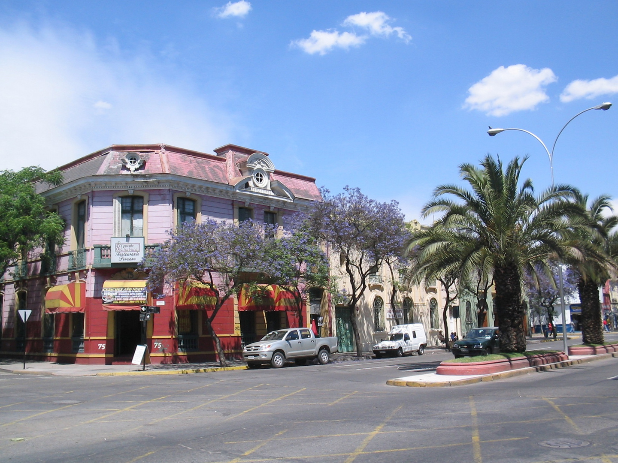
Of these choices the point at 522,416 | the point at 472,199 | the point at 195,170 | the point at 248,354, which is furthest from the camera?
the point at 195,170

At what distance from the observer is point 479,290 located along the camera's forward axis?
1588 inches

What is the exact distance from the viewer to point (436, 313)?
45.7 metres

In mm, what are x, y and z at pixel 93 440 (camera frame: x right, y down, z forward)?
(-3477, 3373, 8969)

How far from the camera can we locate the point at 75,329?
2767cm

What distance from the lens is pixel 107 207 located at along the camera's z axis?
27.2 m

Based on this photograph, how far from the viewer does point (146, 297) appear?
1014 inches

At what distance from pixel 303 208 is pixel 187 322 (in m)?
10.1

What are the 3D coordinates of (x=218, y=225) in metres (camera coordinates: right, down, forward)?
(-4.13, -0.26, 25.28)

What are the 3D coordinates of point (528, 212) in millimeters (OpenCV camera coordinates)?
(7800, -677, 19688)

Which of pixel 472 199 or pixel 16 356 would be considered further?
pixel 16 356

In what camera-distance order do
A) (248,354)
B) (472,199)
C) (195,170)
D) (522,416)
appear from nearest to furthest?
(522,416), (472,199), (248,354), (195,170)

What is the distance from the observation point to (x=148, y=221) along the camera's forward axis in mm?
27359

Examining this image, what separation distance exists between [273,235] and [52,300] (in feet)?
36.2

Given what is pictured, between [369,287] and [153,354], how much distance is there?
1666 cm

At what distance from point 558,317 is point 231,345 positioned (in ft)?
184

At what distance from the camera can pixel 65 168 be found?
31.1 meters

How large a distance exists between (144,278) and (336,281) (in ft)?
42.6

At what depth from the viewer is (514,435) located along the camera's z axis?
27.6 feet

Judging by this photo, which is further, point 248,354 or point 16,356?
point 16,356

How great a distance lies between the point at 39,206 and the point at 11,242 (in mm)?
2120

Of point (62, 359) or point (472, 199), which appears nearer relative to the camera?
point (472, 199)

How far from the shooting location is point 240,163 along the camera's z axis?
3139 centimetres
